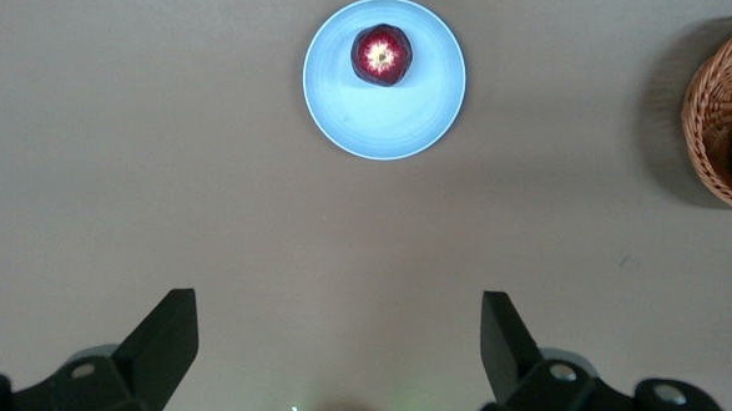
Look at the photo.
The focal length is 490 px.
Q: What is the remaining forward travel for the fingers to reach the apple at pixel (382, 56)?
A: about 37 cm
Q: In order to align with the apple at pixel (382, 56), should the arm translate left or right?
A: right
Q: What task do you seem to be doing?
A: Possibly moving fruit between a plate and basket
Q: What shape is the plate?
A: Round
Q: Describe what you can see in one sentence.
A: A dark red apple sits on a light blue plate on a plain greyish surface, with part of a woven basket at the right edge and two black gripper fingers at the bottom.
